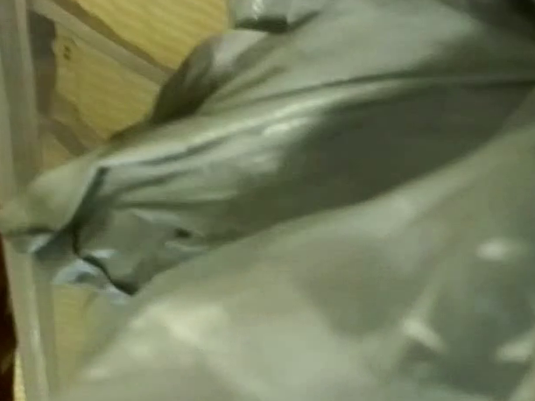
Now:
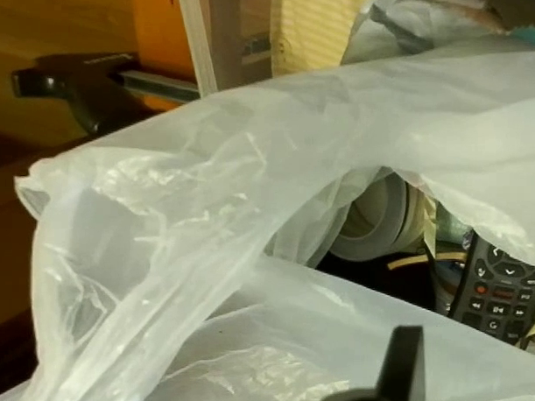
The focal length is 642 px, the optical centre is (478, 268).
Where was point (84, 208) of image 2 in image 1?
out of view
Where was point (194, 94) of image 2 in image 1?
out of view
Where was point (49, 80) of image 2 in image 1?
out of view
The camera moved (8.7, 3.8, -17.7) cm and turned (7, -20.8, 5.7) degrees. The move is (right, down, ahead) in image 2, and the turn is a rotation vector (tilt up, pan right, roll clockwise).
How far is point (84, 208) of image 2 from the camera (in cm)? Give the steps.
Match in image 1: out of view, so can't triangulate
Estimated depth ≈ 20.0 cm
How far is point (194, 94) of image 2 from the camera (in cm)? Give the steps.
Match in image 1: out of view, so can't triangulate
Estimated depth ≈ 48.4 cm
